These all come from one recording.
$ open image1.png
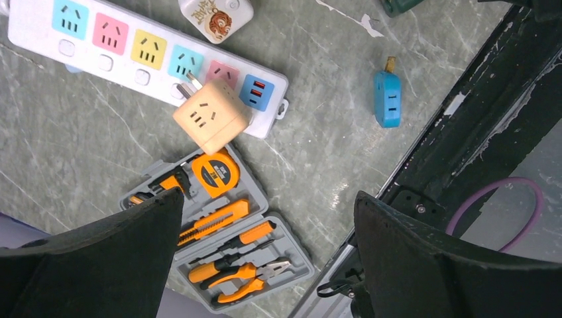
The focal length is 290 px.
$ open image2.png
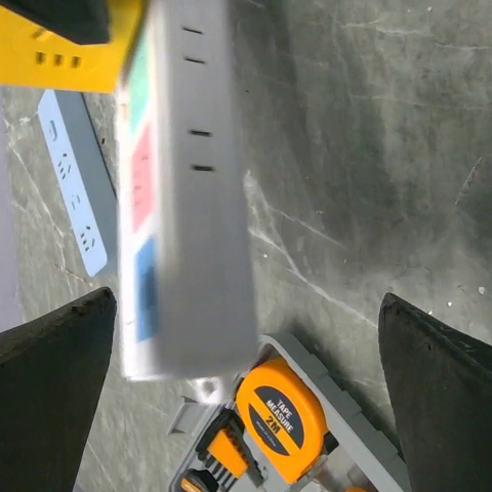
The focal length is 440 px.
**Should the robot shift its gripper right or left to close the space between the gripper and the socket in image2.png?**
Left.

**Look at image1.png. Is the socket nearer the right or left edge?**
Left.

